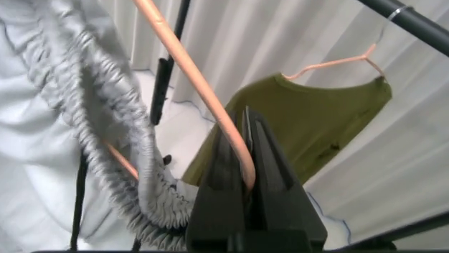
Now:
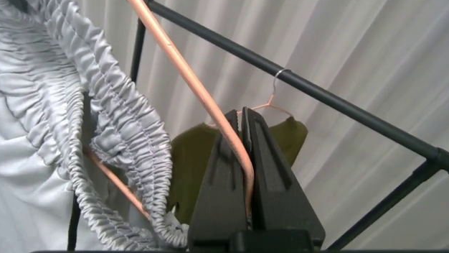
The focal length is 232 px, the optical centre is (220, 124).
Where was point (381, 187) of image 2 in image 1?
[445, 168]
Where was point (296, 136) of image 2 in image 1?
[377, 101]
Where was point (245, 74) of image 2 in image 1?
[305, 19]
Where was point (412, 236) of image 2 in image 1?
out of view
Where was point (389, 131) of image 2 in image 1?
out of view
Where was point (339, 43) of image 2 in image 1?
out of view
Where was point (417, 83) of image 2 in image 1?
out of view
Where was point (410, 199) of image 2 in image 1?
out of view
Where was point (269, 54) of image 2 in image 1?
out of view
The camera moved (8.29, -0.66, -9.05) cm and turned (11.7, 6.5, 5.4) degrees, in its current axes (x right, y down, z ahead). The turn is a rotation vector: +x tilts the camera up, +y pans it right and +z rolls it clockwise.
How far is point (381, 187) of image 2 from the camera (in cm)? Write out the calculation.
In image 1: (445, 168)
Lens distortion: too large to triangulate
Depth ≈ 110.5 cm
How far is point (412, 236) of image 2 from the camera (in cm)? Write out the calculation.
In image 1: out of view, so can't triangulate
Depth ≈ 112.7 cm
